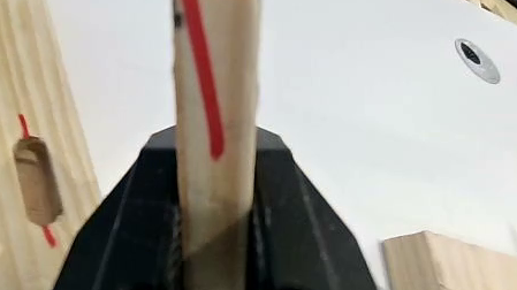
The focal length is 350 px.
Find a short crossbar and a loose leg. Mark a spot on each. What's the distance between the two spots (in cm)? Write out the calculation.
Short crossbar: pixel (217, 68), depth ≈ 5.4 cm
Loose leg: pixel (217, 183), depth ≈ 5.9 cm
Offset across the image ≈ 1.9 cm
Depth offset = 5.9 - 5.4 = 0.5 cm
Total distance = √(offset across the image² + depth offset²) = √(1.9² + 0.5²) = 2.0 cm
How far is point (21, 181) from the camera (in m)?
0.131
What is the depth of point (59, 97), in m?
0.151
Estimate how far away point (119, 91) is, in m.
0.179
